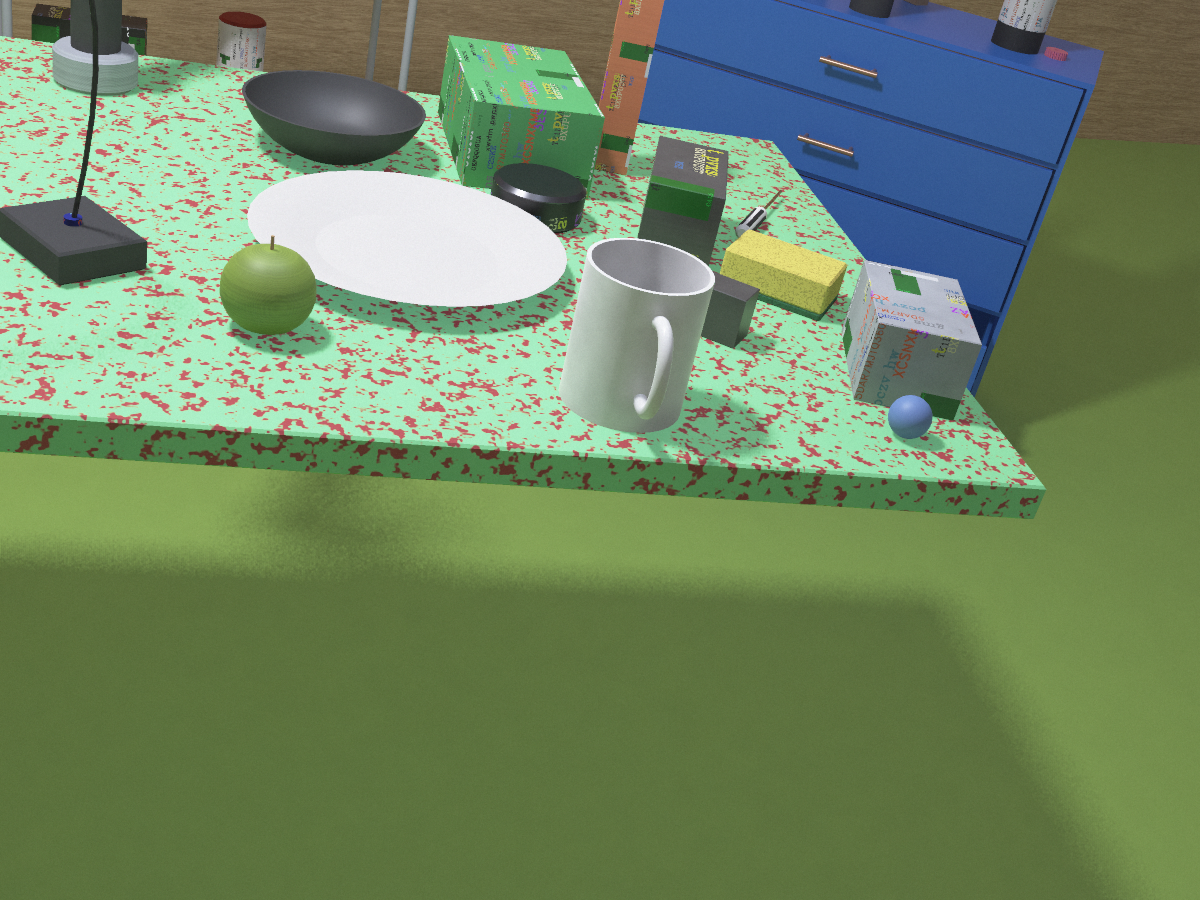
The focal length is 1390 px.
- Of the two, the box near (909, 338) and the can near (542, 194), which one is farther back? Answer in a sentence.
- The farther one is the can.
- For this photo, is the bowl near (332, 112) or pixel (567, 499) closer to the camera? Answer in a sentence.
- It looks like the bowl near (332, 112) is nearer.
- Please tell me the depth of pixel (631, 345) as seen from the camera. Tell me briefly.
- Roughly 0.93 meters from the viewpoint.
